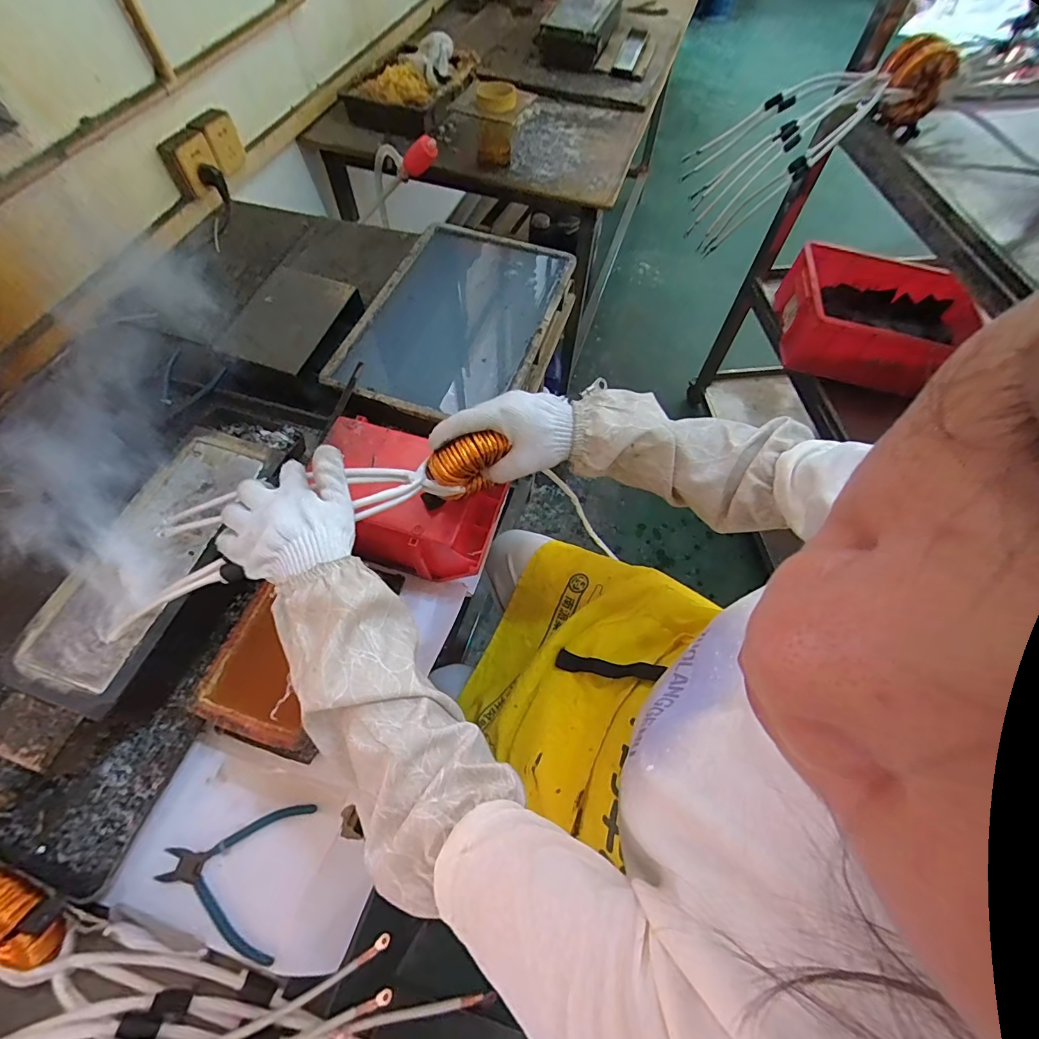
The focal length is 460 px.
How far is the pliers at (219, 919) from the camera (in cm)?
46.3
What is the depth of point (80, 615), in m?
0.54
